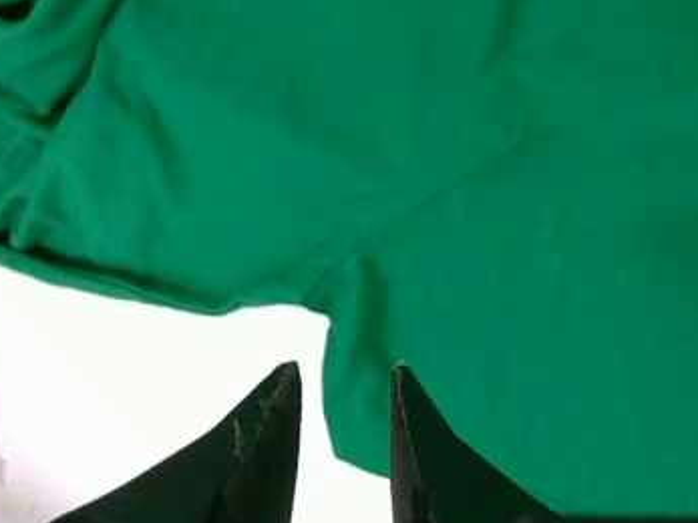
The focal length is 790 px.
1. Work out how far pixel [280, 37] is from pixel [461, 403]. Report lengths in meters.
Roughly 0.137 meters.
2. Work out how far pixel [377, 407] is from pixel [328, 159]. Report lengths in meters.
Roughly 0.094 meters.
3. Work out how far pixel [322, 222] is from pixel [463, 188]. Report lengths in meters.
Roughly 0.058 meters.
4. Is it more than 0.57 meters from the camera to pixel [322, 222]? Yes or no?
no
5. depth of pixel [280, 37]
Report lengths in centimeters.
It's 26.1 centimeters away.
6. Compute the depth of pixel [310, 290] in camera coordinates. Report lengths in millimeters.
Maybe 294 millimeters.
